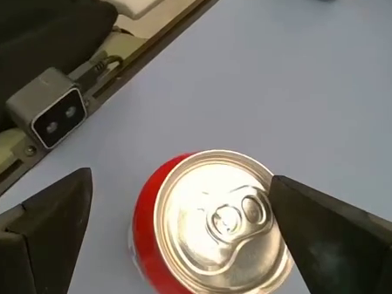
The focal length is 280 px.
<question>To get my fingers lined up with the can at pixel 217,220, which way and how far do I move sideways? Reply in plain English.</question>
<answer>1 cm right.</answer>
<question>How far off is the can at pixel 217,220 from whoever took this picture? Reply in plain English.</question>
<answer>It's about 10 cm away.</answer>
